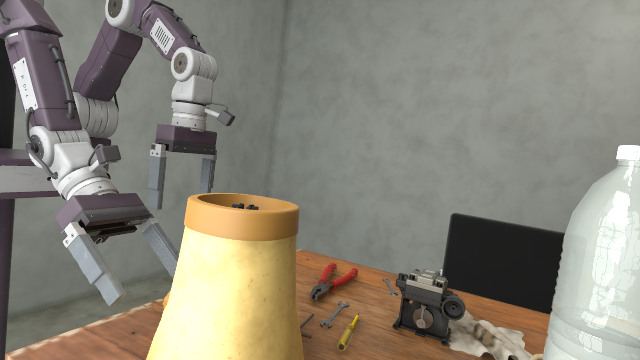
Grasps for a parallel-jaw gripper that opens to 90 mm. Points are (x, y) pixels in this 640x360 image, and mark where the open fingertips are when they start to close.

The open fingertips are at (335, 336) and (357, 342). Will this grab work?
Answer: Yes

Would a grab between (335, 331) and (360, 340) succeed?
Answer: Yes

